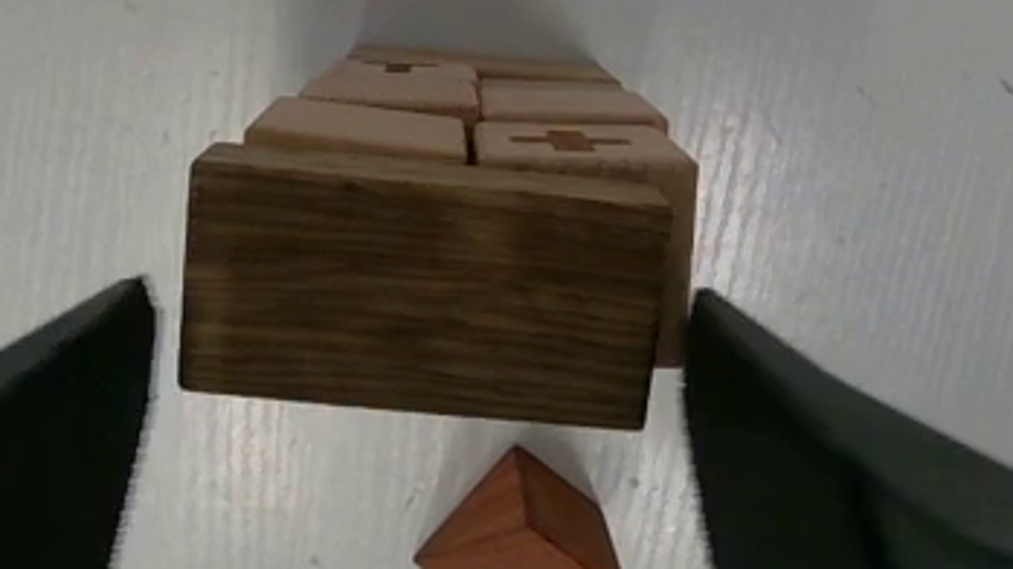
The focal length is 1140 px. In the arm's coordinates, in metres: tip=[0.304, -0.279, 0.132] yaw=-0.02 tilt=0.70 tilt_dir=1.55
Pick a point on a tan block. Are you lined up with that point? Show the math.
Tan block: at (303, 126)
Where the gripper would land if it went straight down: (412, 304)
Error right in the picture ≈ -0.014 m
Error up in the picture ≈ 0.022 m
Picture right, in the arm's axes = (cos(yaw), sin(yaw)) = (cos(-0.02), sin(-0.02)) = (1.000, -0.020)
Picture up, in the arm's axes = (-sin(yaw), cos(yaw)) = (0.020, 1.000)
Move = error right × picture right + error up × picture up = -0.014 × (1.000, -0.020) + 0.022 × (0.020, 1.000) = (-0.014, 0.022) m
New position = tip + move = (0.304, -0.279) + (-0.014, 0.022) = (0.290, -0.257) m
Distance to move = √((-0.014)² + 0.022²) = 0.026 m
Lined up (within 0.02 m)? 0.026 ≥ 0.02, so no
